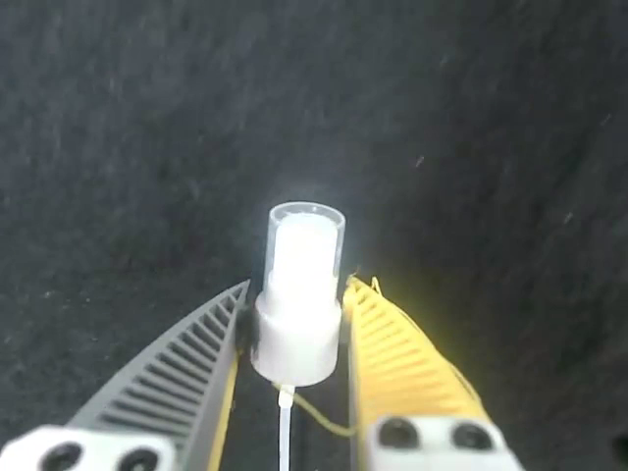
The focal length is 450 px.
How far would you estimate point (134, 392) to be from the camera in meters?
0.088

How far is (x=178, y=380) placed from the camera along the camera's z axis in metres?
0.093

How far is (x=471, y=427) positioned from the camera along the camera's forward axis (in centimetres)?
7.9

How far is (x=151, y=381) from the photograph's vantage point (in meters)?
0.091

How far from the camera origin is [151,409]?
85 millimetres

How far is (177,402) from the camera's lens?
88mm

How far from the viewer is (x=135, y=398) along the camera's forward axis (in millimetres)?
88
